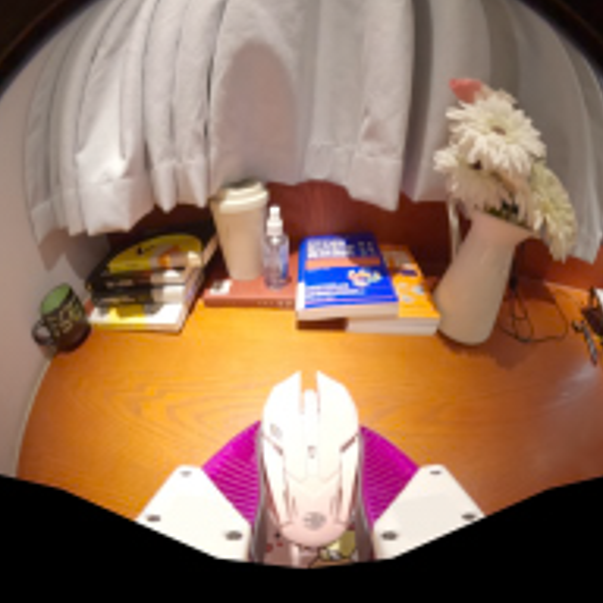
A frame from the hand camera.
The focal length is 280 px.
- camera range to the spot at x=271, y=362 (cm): 37
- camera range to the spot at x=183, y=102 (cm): 23
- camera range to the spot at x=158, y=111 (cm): 23
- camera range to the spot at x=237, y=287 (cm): 46
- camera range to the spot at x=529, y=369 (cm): 34
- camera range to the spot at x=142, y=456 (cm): 25
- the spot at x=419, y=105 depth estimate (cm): 29
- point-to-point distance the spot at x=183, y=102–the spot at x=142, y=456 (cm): 43
